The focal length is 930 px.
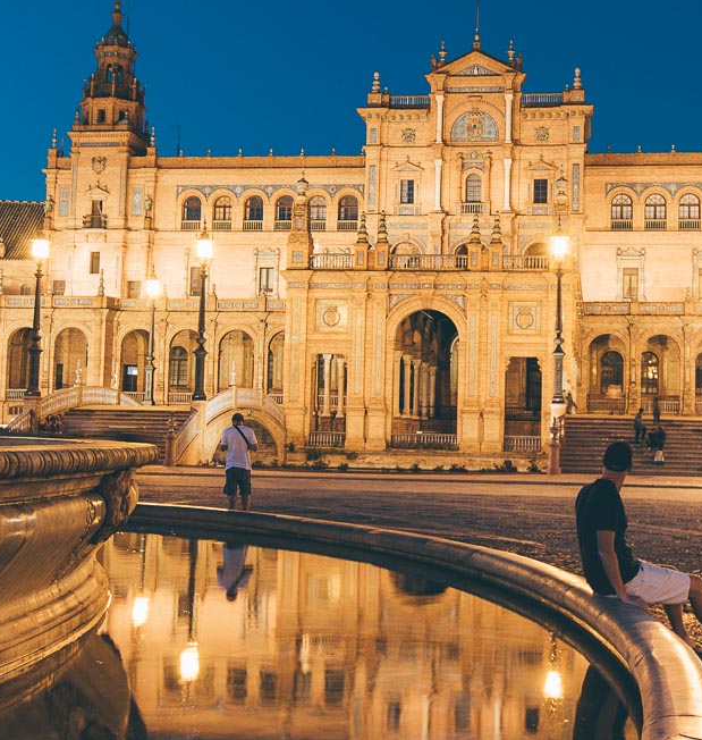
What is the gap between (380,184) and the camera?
180ft

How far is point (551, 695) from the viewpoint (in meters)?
4.08

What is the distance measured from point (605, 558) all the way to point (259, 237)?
56408 millimetres

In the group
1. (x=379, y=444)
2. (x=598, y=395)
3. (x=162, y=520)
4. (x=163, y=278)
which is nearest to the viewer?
(x=162, y=520)

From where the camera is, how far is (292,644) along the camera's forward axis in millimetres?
5092

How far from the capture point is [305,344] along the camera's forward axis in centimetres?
3946

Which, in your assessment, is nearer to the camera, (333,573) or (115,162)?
(333,573)

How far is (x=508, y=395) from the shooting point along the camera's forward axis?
50.5 metres

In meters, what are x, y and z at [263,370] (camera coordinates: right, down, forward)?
(-4.49, 0.13, 50.18)

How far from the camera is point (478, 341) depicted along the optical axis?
125 ft

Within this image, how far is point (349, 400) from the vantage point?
127ft

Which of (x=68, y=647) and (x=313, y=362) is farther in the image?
(x=313, y=362)

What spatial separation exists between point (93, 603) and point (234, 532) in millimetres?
5302

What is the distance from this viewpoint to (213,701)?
4.03 metres

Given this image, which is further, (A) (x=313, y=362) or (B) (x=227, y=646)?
(A) (x=313, y=362)

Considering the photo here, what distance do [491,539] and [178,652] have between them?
5.75m

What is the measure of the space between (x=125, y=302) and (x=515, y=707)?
55044mm

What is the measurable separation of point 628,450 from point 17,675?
3.19 meters

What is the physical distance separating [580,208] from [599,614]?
1970 inches

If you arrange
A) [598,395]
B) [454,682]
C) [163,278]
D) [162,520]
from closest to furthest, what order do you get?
[454,682] → [162,520] → [598,395] → [163,278]

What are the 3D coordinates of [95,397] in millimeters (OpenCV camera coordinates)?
(-9935, 1210, 38301)

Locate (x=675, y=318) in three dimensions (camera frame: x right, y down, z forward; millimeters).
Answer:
(16946, -2737, 47692)

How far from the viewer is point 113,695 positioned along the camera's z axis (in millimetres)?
4131
